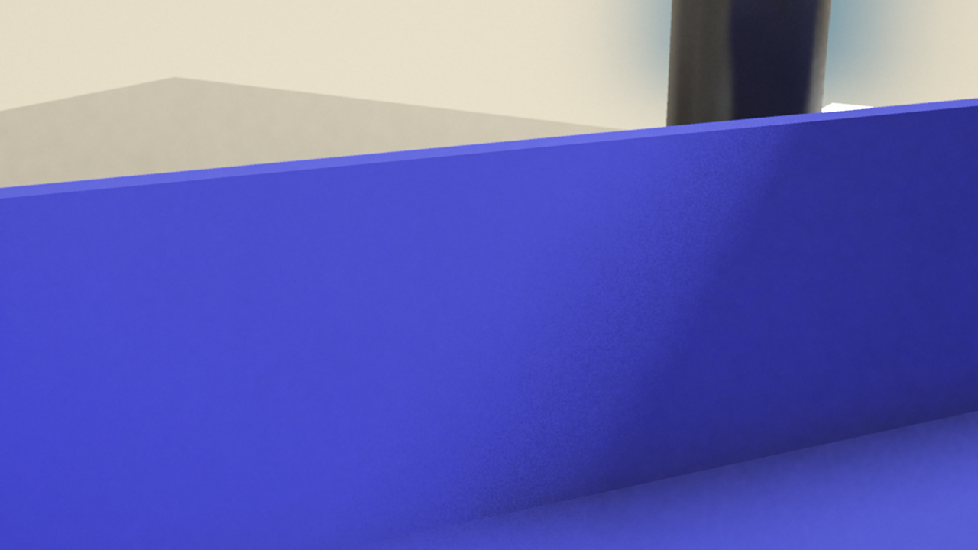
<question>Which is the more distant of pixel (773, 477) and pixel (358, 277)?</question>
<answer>The farther one is pixel (773, 477).</answer>
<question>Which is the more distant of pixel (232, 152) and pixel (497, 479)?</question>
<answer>The farther one is pixel (232, 152).</answer>
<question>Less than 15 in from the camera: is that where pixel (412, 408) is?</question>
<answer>yes</answer>
